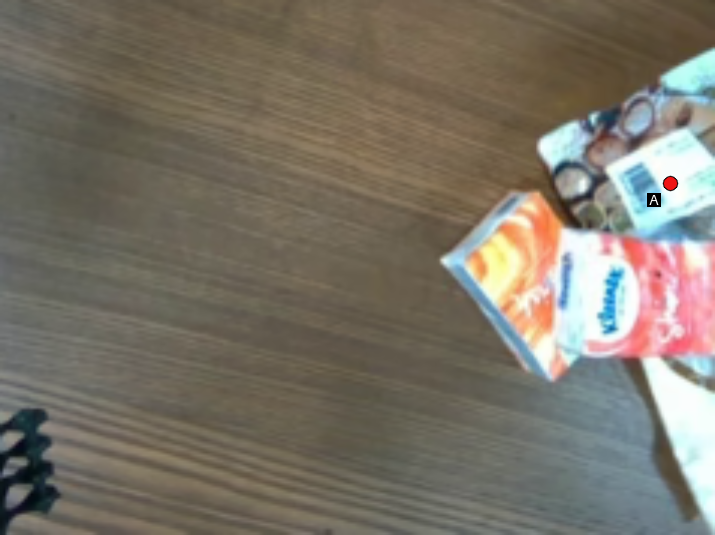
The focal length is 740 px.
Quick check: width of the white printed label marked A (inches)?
1.9 in

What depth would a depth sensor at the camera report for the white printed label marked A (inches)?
13.8 in

